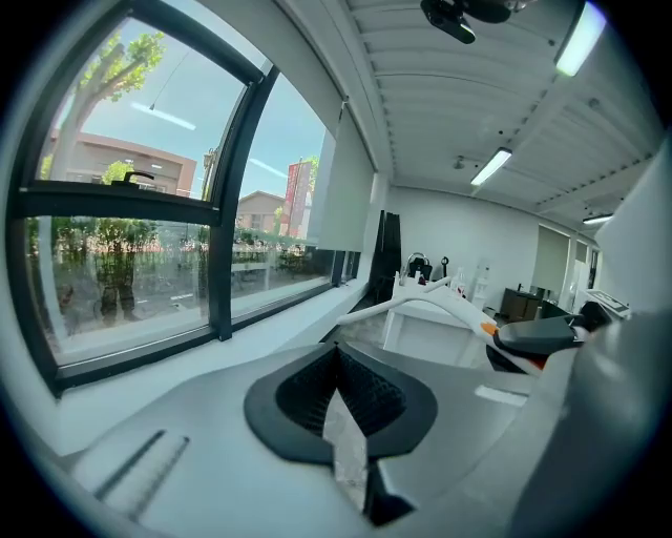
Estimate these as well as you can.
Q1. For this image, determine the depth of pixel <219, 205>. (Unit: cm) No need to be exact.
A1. 60 centimeters

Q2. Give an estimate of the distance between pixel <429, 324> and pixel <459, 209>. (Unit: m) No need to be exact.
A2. 3.60 meters

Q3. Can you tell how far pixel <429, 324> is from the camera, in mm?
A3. 644 millimeters

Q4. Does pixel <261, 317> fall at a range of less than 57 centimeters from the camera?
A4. nope

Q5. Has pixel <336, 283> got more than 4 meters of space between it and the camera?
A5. nope

